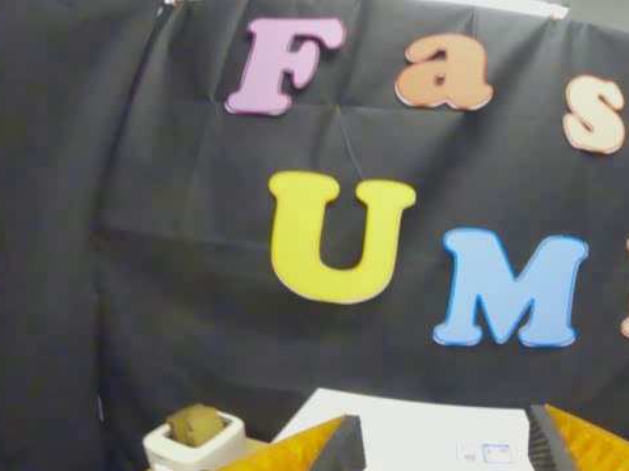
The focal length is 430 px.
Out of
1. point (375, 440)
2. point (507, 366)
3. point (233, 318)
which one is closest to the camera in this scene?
point (375, 440)

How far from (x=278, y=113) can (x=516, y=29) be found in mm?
756

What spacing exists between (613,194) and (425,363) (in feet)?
2.33

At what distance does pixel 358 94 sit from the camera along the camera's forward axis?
1055 millimetres

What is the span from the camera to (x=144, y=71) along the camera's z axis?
3.781 ft

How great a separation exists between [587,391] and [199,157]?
124.9 centimetres

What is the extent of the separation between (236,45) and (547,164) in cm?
98.5

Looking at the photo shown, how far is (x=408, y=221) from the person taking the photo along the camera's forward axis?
98.8cm

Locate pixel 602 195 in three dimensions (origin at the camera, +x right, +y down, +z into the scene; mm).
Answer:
(733, -119, 888)

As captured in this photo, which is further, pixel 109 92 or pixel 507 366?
pixel 109 92

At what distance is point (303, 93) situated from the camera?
1.08 m

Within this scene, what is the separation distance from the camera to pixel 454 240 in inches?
37.70

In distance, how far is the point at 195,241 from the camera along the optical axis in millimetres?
1067

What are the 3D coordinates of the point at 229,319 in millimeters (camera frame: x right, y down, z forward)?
(-226, 240, 1045)

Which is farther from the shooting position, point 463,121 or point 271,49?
point 271,49

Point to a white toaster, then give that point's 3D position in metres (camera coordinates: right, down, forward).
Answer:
(194,444), at (-0.267, 0.447, 0.702)

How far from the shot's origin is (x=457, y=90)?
1.00 m

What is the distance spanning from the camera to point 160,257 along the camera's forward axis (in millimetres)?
1077
